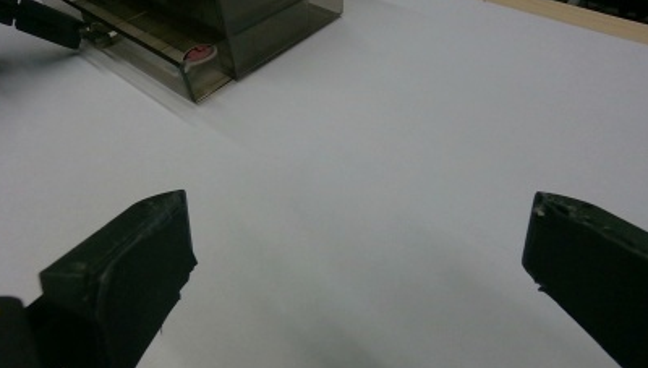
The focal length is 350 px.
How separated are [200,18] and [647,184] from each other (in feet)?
0.969

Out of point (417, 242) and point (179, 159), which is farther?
point (179, 159)

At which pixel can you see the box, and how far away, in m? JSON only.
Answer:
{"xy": [216, 28], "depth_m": 0.236}

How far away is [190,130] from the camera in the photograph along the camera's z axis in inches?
9.08

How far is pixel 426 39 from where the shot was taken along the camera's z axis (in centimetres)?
29.4

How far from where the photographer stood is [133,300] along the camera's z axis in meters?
0.062

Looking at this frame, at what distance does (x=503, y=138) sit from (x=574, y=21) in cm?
20.5

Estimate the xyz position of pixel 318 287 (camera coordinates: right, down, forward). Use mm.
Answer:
(-3, 48, 163)

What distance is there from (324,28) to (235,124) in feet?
0.449

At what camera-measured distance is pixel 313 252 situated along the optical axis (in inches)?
6.87

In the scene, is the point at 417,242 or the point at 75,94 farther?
the point at 75,94

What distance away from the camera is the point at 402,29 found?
305 mm

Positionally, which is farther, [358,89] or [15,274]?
[358,89]

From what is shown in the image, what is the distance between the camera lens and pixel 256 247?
0.177 metres

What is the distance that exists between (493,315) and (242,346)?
109mm

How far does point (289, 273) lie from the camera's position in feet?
0.551

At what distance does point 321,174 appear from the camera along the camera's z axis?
205mm

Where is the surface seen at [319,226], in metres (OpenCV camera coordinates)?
(-0.002, 0.022, 0.184)
